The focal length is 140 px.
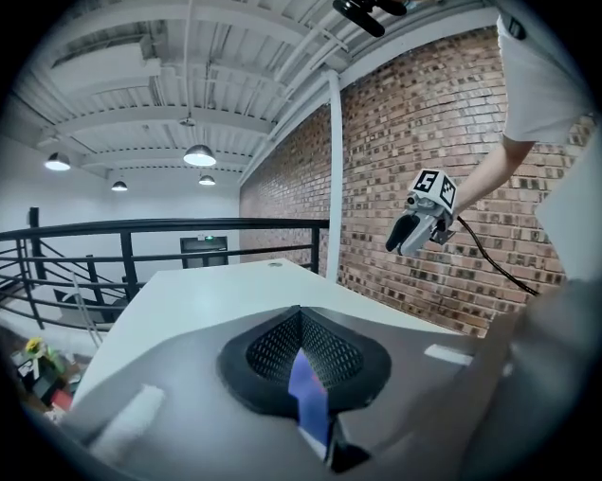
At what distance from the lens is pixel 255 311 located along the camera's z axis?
0.301 metres

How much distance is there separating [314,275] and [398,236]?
1.072 ft

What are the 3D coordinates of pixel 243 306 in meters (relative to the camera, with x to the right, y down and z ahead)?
(-0.138, 0.158, 0.314)

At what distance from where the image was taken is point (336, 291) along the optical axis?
402mm

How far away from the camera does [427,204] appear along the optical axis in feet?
0.761

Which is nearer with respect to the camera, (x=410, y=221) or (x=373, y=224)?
(x=410, y=221)

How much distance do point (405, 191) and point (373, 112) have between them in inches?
27.81

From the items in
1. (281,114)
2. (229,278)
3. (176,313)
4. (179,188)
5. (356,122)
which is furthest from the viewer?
(179,188)

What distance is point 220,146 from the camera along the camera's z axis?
3121 millimetres

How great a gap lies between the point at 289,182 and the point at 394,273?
173.1cm

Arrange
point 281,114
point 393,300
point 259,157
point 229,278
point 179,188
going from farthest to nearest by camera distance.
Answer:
point 179,188 > point 259,157 > point 281,114 > point 393,300 > point 229,278

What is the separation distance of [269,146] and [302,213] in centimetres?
184.8

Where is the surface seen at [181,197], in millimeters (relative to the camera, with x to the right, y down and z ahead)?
(-4015, -1434, 3895)

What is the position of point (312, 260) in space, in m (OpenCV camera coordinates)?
(0.101, 0.182, 1.269)

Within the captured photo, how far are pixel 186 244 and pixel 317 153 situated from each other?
227.09 inches

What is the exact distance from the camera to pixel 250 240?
406.7 centimetres

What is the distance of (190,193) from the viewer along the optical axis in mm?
4045

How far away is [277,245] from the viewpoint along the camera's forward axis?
2.443m

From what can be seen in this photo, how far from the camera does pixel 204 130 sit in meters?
2.288

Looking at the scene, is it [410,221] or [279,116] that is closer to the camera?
[410,221]

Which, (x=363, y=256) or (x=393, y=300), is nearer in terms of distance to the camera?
(x=393, y=300)

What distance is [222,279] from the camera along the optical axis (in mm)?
453

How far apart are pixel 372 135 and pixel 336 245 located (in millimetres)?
907
